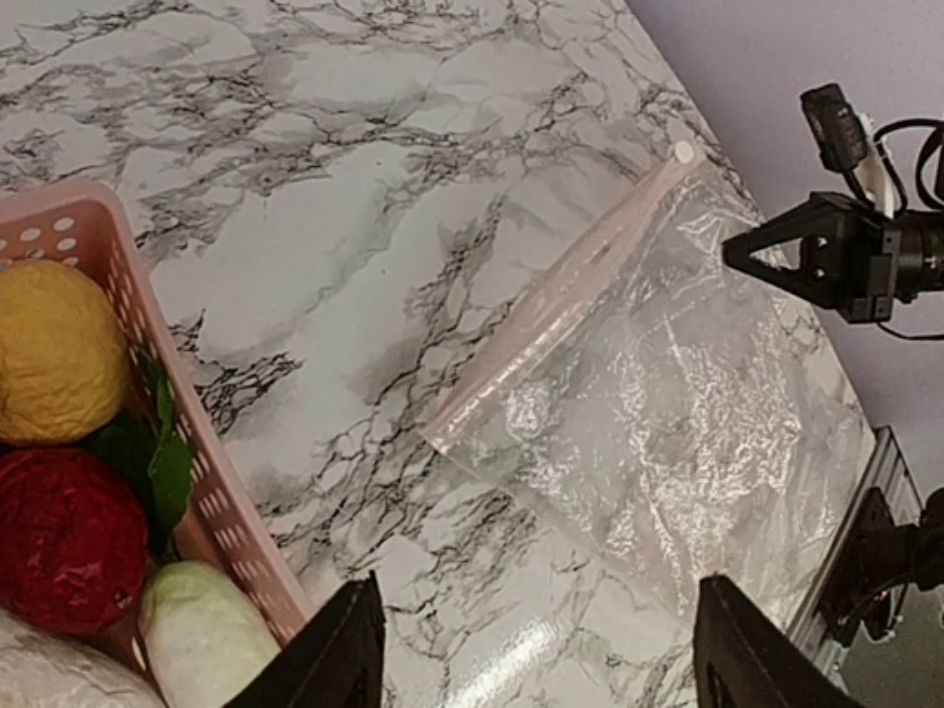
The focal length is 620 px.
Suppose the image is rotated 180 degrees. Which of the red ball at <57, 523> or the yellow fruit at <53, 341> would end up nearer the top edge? the red ball
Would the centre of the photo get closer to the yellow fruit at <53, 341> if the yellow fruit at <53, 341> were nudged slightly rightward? yes
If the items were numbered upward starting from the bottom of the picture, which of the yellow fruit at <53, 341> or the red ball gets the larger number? the yellow fruit
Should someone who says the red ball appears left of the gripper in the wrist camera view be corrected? no
